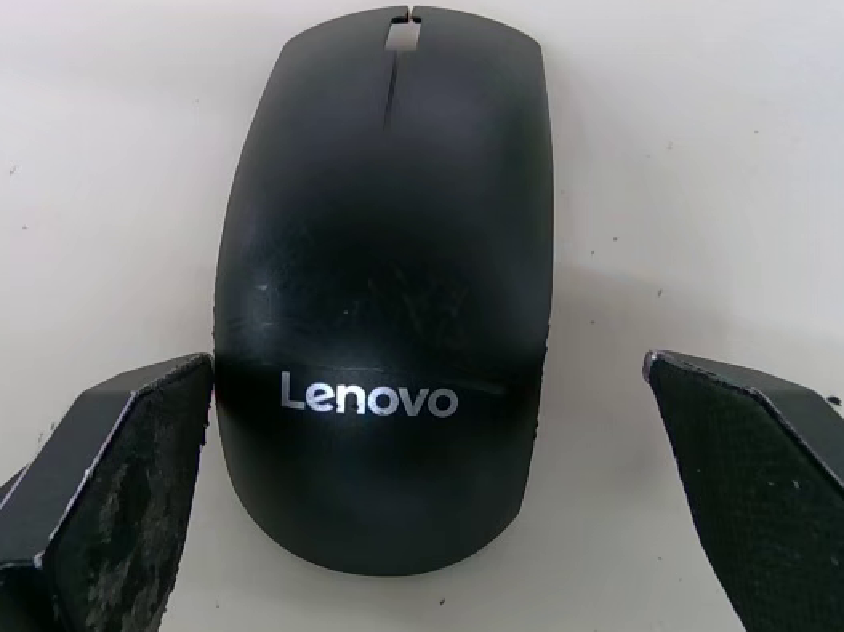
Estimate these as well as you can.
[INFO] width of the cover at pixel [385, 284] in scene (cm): 5
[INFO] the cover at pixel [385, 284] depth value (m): 0.09
